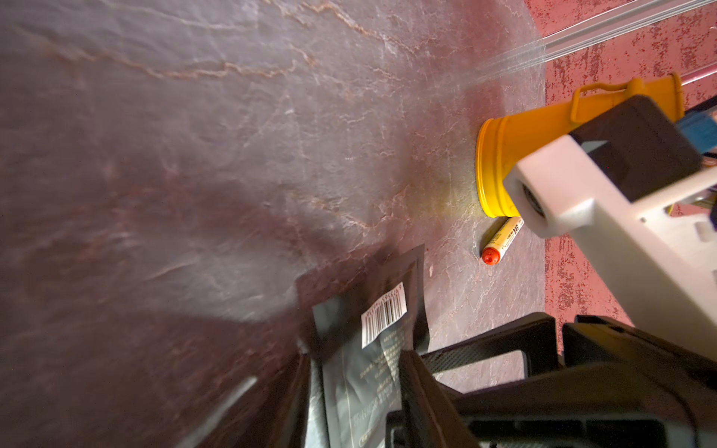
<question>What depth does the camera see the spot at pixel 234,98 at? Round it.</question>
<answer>approximately 3 inches</answer>
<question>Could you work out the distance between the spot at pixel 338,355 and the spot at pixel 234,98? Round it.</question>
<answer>approximately 4 inches</answer>
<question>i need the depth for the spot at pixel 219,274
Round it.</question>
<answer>approximately 3 inches</answer>
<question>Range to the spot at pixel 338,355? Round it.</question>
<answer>approximately 4 inches</answer>
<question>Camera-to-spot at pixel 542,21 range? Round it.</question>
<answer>approximately 17 inches</answer>
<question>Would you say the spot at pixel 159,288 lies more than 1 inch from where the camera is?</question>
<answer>yes</answer>
